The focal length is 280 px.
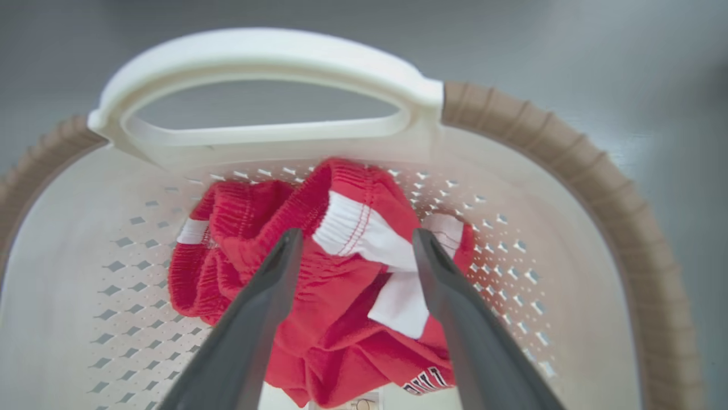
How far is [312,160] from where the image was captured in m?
0.129

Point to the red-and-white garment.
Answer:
[335,295]

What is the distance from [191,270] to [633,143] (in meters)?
0.420

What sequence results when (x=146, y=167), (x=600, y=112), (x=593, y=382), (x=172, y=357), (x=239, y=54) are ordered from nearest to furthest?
(x=239, y=54), (x=593, y=382), (x=146, y=167), (x=172, y=357), (x=600, y=112)

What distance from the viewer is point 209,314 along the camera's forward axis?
175mm

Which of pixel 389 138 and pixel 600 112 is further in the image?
pixel 600 112

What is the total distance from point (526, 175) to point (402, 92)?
5.0 centimetres

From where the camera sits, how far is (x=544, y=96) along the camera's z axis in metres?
0.273

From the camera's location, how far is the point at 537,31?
280 mm

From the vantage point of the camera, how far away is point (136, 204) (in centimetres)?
14.0

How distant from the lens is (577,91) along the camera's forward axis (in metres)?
0.273

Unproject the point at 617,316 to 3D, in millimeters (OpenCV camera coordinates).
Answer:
(77, 29, 80)

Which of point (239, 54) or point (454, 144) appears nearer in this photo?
point (239, 54)

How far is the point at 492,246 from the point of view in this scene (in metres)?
0.143

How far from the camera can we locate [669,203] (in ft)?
0.851

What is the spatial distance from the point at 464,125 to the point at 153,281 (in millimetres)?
204

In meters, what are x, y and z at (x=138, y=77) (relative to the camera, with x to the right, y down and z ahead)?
(-0.066, -0.042, 0.076)

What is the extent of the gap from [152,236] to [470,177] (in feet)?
0.602
